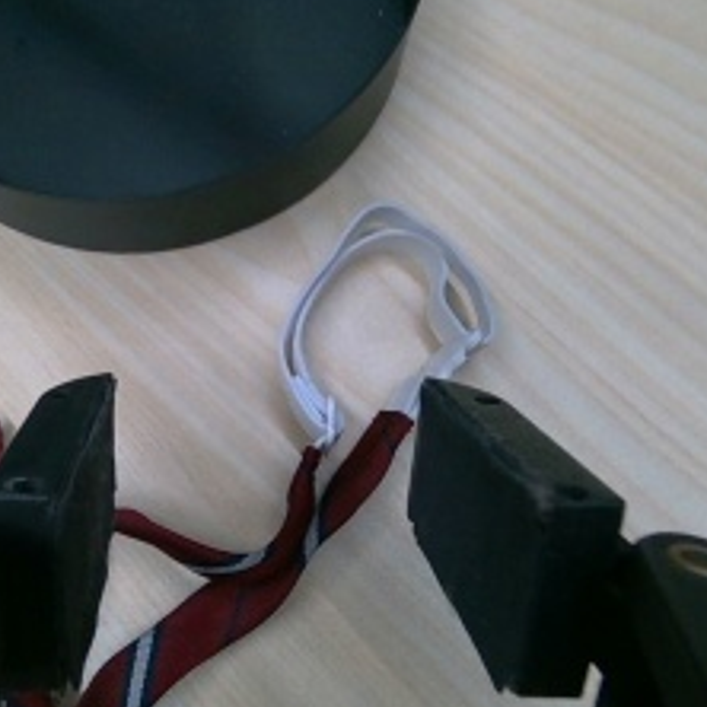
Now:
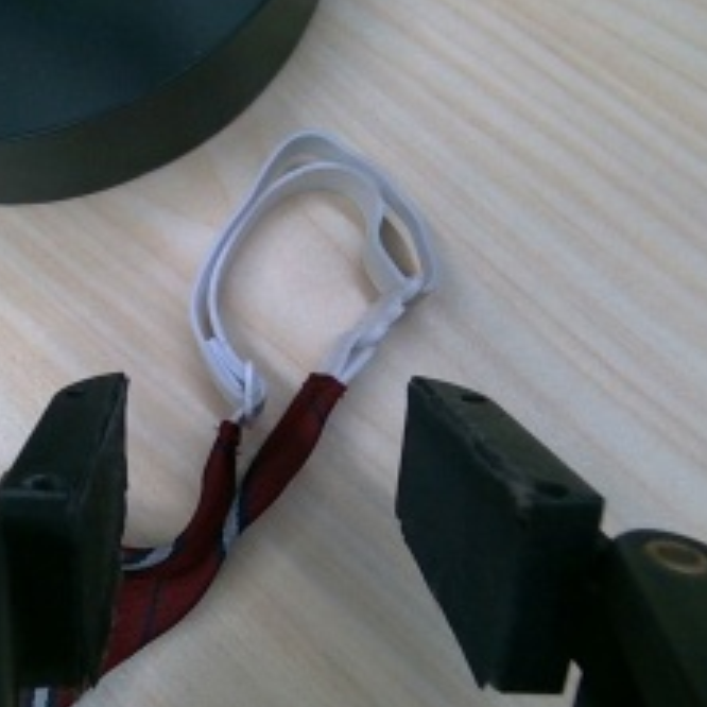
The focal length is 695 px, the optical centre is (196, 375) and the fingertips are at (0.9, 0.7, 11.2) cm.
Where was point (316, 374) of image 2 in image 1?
[385, 411]
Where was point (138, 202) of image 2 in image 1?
[229, 256]
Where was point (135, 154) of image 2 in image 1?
[229, 215]
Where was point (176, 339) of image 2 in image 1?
[261, 376]
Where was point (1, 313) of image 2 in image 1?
[106, 347]
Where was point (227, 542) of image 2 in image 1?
[307, 555]
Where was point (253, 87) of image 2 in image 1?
[333, 163]
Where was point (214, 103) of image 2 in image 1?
[304, 175]
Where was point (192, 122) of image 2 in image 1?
[281, 190]
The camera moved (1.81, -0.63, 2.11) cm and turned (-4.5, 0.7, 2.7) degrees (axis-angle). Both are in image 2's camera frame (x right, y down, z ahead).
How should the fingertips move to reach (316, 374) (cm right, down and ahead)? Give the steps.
In image 1: (385, 411)
Lens distortion: small
Corrected for the turn = (385, 411) rotated by (4.5, -0.7, -2.7) degrees = (376, 348)
Parallax in x = 376 - 316 = 60 px
Pixels from centre = 376 - 196 = 180 px
Depth = (focal length * move right - pixels from centre * move ahead) / parallax = (695 * 1.81 - 180 * 2.11) / 60 = (1257.95 - 379.8) / 60 = 878.15 / 60 = 14.6 cm
Right of the camera = (x - centre x) * depth / focal length = (316 - 196) * 14.6 / 695 = 2.5 cm
Down from the camera = (y - centre y) * depth / focal length = (374 - 375) * 14.6 / 695 = 0.0 cm
From the fingertips = (right, down, depth) - fingertips = (2.5, 0.0, 14.6) - (0.9, 0.7, 11.2) = (1.6, -0.7, 3.4) cm
Between the fingers? no
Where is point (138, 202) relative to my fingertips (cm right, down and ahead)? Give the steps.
In image 1: (229, 256)
Lens distortion: small
Corrected for the turn = (229, 256) rotated by (4.5, -0.7, -2.7) degrees = (214, 198)
Parallax in x = 214 - 138 = 76 px
Pixels from centre = 214 - 196 = 18 px
Depth = (focal length * move right - pixels from centre * move ahead) / parallax = (695 * 1.81 - 18 * 2.11) / 76 = (1257.95 - 37.98) / 76 = 1219.97 / 76 = 16.1 cm
Right of the camera = (x - centre x) * depth / focal length = (138 - 196) * 16.1 / 695 = -1.3 cm
Down from the camera = (y - centre y) * depth / focal length = (202 - 375) * 16.1 / 695 = -4.0 cm
From the fingertips = (right, down, depth) - fingertips = (-1.3, -4.0, 16.1) - (0.9, 0.7, 11.2) = (-2.2, -4.7, 4.9) cm
Between the fingers? no
